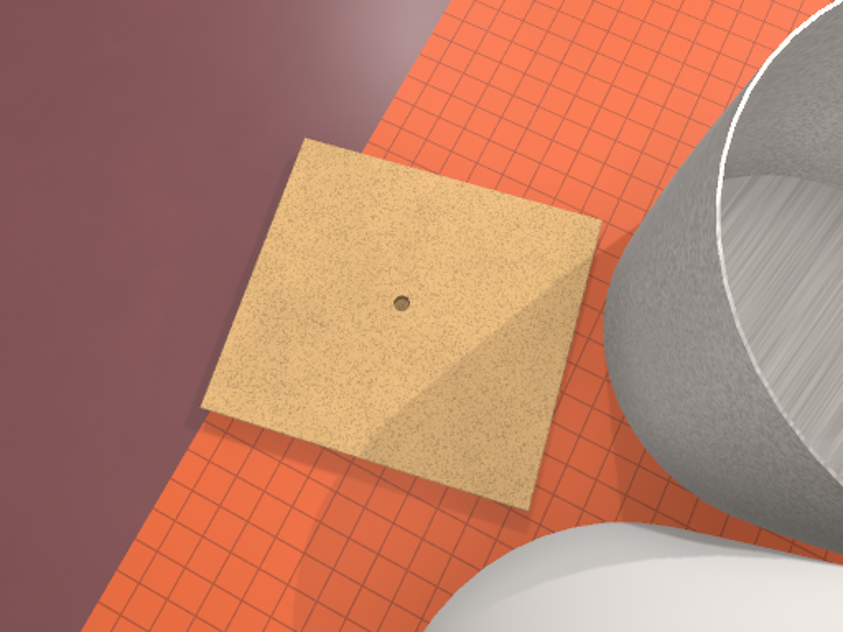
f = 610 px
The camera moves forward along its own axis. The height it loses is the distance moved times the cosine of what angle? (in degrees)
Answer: 13
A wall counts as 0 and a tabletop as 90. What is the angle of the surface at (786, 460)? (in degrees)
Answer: 0
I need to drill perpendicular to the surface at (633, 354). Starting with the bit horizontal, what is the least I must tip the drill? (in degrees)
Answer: 3
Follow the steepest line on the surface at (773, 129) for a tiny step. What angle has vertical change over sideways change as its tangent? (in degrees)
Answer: 87
